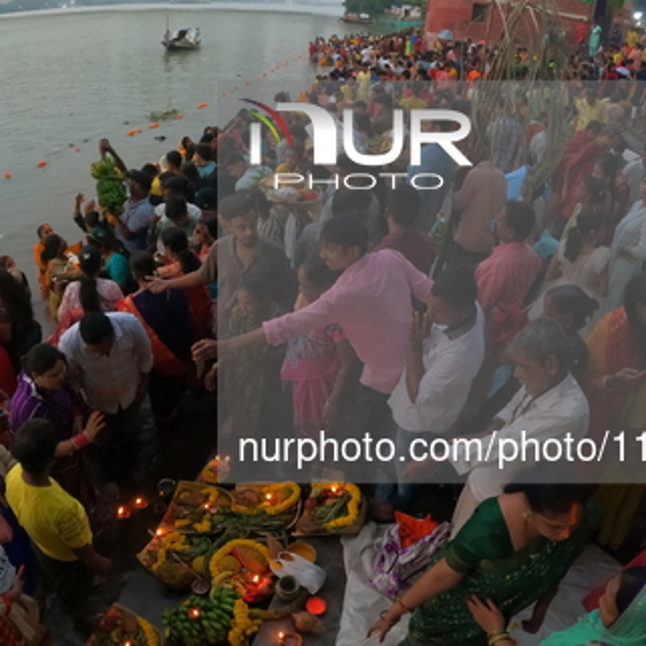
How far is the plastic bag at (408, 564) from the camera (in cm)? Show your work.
Endpoints: (444, 522), (391, 600)
Actual size ≈ 33.1 cm
Size in pixels = √((444 − 391)² + (600 − 522)²) = 94 px
Focal length ≈ 710 px
Distance from the camera = focal length × actual size / size in pixels = 710 × 33.1 / 94 = 250.0 cm
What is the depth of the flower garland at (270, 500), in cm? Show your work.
Endpoints: (231, 500), (300, 497)
Actual size ≈ 29.2 cm
Size in pixels = √((300 − 231)² + (500 − 497)²) = 69 px
Distance from the camera = focal length × actual size / size in pixels = 710 × 29.2 / 69 = 300.5 cm
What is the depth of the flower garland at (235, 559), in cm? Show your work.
Endpoints: (209, 561), (269, 554)
Actual size ≈ 23.3 cm
Size in pixels = √((269 − 209)² + (561 − 554)²) = 60 px
Distance from the camera = focal length × actual size / size in pixels = 710 × 23.3 / 60 = 275.7 cm
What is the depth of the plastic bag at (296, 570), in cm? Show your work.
Endpoints: (271, 559), (322, 585)
Actual size ≈ 20.9 cm
Size in pixels = √((322 − 271)² + (585 − 559)²) = 57 px
Distance from the camera = focal length × actual size / size in pixels = 710 × 20.9 / 57 = 260.3 cm
